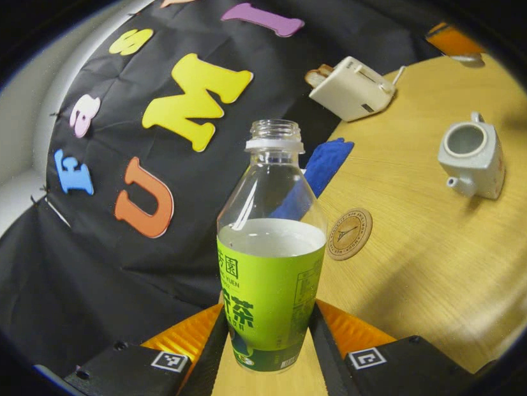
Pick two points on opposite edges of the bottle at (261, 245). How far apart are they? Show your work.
Real size ≈ 5.2 cm
Opposite edges: (217, 245), (324, 245)
Size in the image = 324 − 217 = 107 px
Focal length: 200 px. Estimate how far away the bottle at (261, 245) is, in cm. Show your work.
Depth = focal length × real size ÷ size in the image = 200 × 5.2 ÷ 107 = 9.7 cm
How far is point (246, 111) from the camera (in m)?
0.51
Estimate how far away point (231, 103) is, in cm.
50.0
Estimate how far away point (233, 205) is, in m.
0.10
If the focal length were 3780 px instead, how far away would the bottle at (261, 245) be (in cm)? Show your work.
Depth = focal length × real size ÷ size in the image = 3780 × 5.2 ÷ 107 = 183.7 cm
